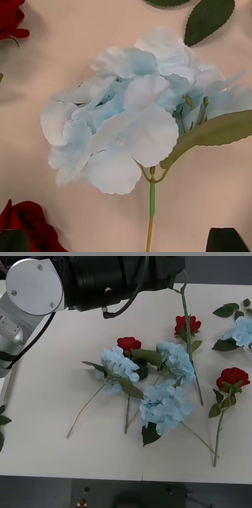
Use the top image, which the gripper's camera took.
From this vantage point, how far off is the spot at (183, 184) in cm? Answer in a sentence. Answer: The camera is 24.3 centimetres from the spot at (183, 184).
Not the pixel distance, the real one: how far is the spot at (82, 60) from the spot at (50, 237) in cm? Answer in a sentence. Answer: I'd say 17.2 centimetres.
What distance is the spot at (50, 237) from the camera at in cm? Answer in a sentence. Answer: The depth is 23.0 centimetres.
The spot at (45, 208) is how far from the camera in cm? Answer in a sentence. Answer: That's 26.7 centimetres.
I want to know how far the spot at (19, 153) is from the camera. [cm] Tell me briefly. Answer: About 27.3 centimetres.
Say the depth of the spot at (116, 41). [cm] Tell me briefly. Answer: 25.4 centimetres.
